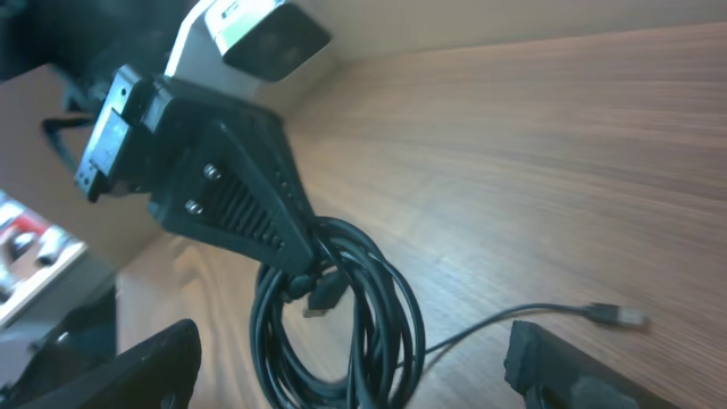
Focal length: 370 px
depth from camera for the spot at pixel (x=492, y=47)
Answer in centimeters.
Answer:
It's roughly 60.4 centimeters from the lens.
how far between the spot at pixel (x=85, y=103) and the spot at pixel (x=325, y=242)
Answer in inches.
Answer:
Estimated: 6.1 inches.
